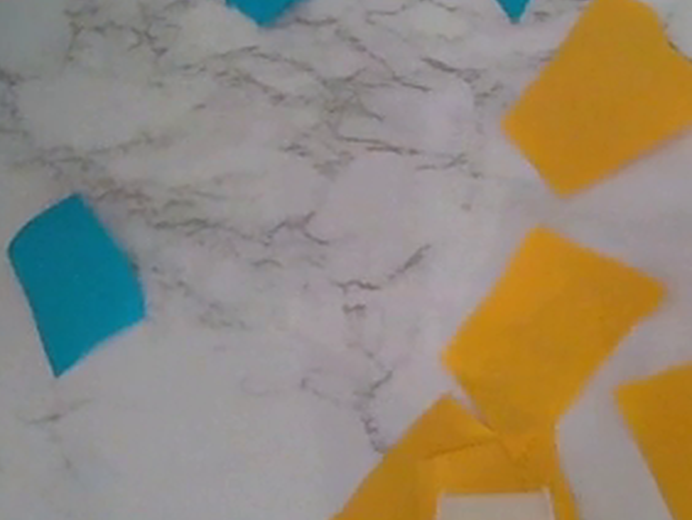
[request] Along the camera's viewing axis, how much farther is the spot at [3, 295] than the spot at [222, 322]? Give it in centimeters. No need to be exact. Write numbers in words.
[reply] four centimetres
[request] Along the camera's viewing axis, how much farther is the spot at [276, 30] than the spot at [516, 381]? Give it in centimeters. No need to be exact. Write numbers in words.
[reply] eight centimetres
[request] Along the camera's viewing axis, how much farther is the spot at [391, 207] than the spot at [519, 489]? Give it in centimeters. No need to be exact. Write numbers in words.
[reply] five centimetres
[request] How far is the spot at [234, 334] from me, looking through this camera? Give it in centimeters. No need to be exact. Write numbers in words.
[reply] twenty-nine centimetres
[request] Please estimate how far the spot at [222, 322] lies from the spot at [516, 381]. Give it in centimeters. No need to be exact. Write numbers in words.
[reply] nine centimetres
